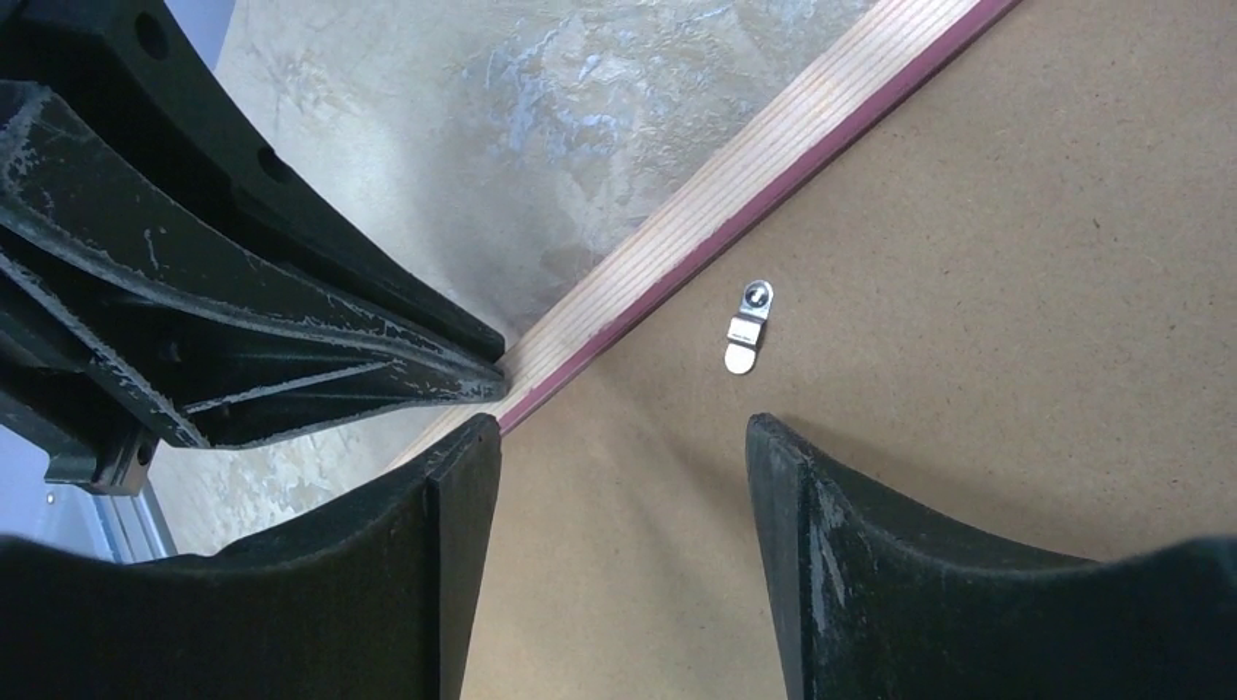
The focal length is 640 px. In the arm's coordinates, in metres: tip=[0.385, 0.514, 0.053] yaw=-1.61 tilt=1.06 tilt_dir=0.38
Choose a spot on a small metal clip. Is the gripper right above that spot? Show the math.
Small metal clip: at (749, 320)
Spot straight below the gripper: (683, 419)
Gap right in the picture: about 0.022 m
Gap up in the picture: about 0.025 m
Picture right, in the arm's axes = (cos(yaw), sin(yaw)) = (cos(-1.61), sin(-1.61)) = (-0.039, -0.999)
Picture up, in the arm's axes = (-sin(yaw), cos(yaw)) = (0.999, -0.039)
Move = gap right * picture right + gap up * picture up = 0.022 * (-0.039, -0.999) + 0.025 * (0.999, -0.039) = (0.024, -0.023) m
New position = tip + move = (0.385, 0.514) + (0.024, -0.023) = (0.409, 0.491) m
Distance to move = sqrt(0.024^2 + (-0.023)^2) = 0.033 m
Lined up (within 0.02 m)? 0.033 >= 0.02, so no
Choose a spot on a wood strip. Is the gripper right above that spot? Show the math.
Wood strip: at (912, 32)
Spot straight below the gripper: (683, 419)
Gap right in the picture: about 0.063 m
Gap up in the picture: about 0.081 m
Picture right, in the arm's axes = (cos(yaw), sin(yaw)) = (cos(-1.61), sin(-1.61)) = (-0.039, -0.999)
Picture up, in the arm's axes = (-sin(yaw), cos(yaw)) = (0.999, -0.039)
Move = gap right * picture right + gap up * picture up = 0.063 * (-0.039, -0.999) + 0.081 * (0.999, -0.039) = (0.078, -0.066) m
New position = tip + move = (0.385, 0.514) + (0.078, -0.066) = (0.463, 0.448) m
Distance to move = sqrt(0.078^2 + (-0.066)^2) = 0.102 m
Lined up (within 0.02 m)? 0.102 >= 0.02, so no
